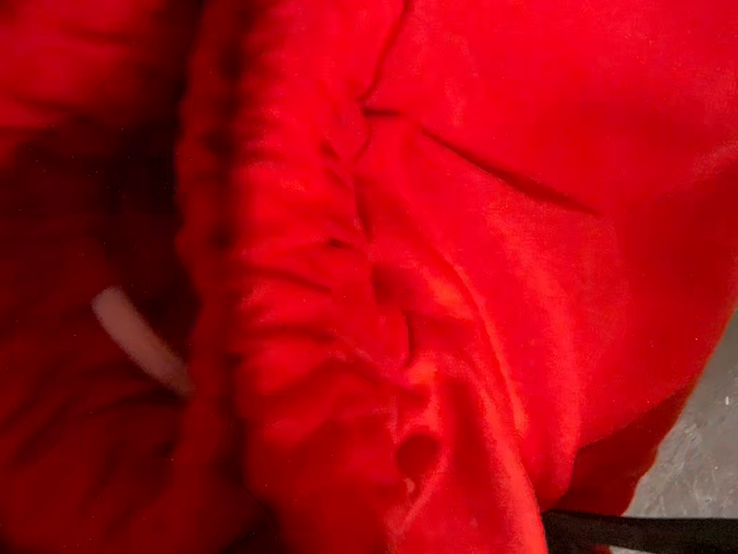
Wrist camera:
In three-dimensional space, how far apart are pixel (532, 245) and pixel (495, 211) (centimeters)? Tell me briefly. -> The distance is about 1.9 cm.
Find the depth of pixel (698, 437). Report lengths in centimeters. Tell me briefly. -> The depth is 31.9 cm.
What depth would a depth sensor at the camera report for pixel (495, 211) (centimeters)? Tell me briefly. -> Around 15.5 cm.
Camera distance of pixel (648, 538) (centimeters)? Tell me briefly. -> 19.5 cm from the camera.
